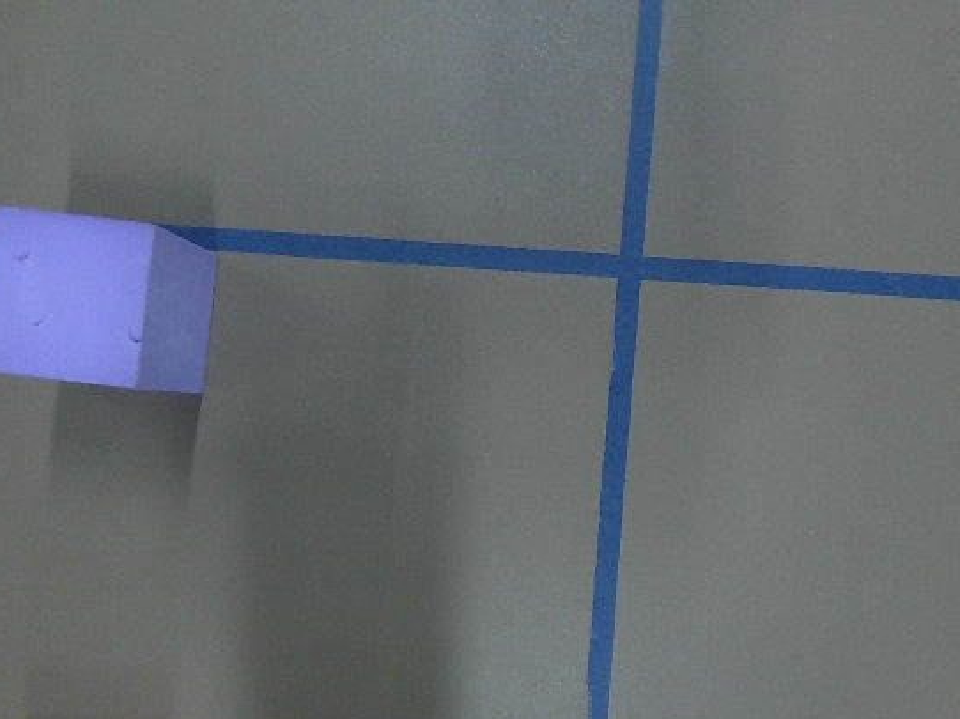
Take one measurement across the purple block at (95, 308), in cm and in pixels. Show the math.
Physical span ≈ 6.0 cm
Edges: (86, 384), (106, 218)
Span in the image = √((106 - 86)² + (384 - 218)²) = 167 px
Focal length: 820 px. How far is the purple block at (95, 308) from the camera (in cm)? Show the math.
Depth = focal length · physical span / span in the image = 820 · 6.0 / 167 = 29.5 cm
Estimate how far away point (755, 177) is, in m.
0.36
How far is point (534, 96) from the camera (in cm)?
35.7
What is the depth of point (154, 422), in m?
0.36
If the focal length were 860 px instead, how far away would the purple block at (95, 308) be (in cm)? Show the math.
Depth = focal length · physical span / span in the image = 860 · 6.0 / 167 = 30.9 cm
